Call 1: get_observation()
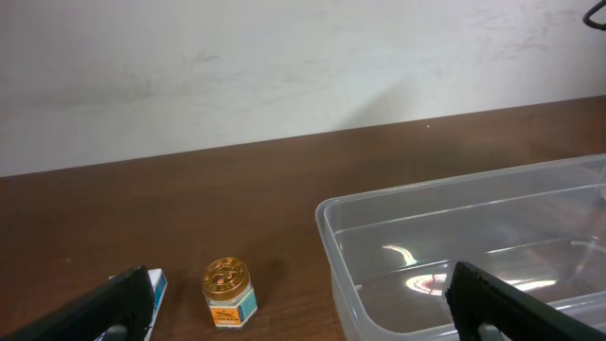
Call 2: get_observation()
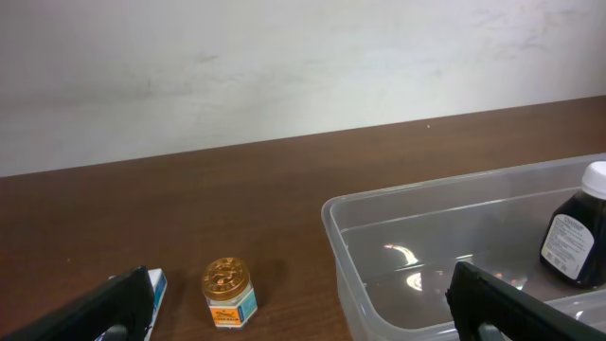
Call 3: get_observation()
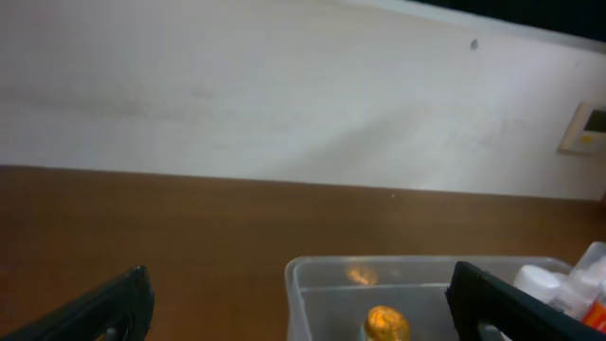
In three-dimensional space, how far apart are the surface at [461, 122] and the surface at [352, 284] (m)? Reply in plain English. It's about 0.554 metres.
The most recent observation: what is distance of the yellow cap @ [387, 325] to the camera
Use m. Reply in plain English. I'd estimate 0.274 metres.
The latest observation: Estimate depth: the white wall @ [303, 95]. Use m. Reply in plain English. Depth: 0.599 metres.
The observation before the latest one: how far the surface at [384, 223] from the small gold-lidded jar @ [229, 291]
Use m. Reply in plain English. That's roughly 0.144 metres.
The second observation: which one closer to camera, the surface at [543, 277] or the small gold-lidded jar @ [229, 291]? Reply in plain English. the small gold-lidded jar @ [229, 291]
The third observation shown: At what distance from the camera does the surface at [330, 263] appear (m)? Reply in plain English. 0.277 metres or so.
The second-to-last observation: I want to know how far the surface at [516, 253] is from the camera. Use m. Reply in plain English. 0.320 metres, roughly.
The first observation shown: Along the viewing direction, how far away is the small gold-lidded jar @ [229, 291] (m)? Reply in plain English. The small gold-lidded jar @ [229, 291] sits about 0.246 metres away.
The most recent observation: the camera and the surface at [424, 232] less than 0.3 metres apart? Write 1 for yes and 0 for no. 0
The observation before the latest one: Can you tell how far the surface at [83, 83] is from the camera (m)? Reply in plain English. 0.519 metres from the camera.
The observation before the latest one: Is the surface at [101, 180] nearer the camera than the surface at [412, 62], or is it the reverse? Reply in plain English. Pretty sure it's the surface at [101, 180].
